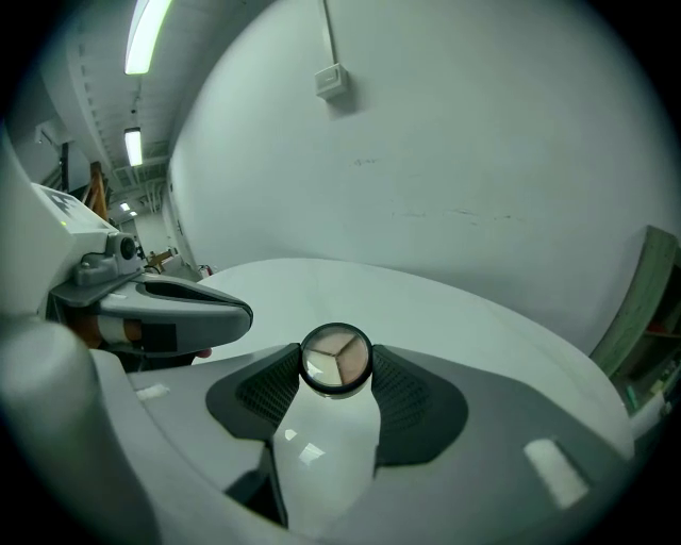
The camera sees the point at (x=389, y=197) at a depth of 16.1in.
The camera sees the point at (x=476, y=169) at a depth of 10.6in.
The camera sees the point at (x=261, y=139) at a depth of 21.3in.
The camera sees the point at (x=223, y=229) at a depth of 41.4in.
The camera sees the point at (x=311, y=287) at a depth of 16.3in.
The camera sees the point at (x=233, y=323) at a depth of 3.9in.
